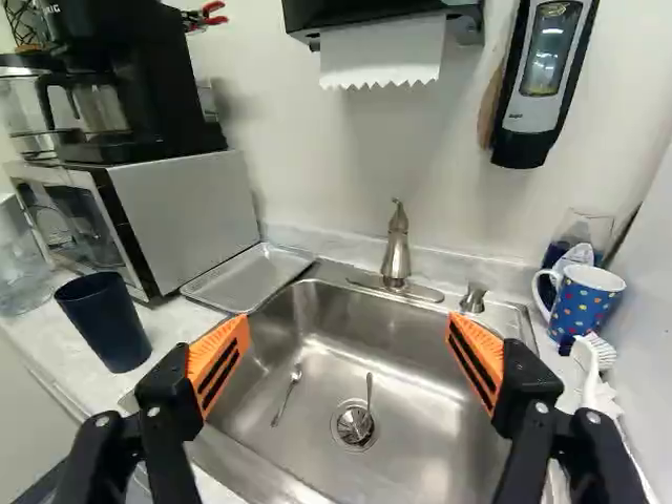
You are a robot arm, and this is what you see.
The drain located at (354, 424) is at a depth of 559mm.
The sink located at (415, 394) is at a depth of 605mm.
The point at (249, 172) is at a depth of 807mm.
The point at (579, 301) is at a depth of 425mm.
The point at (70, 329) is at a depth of 520mm.
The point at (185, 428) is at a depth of 111mm.
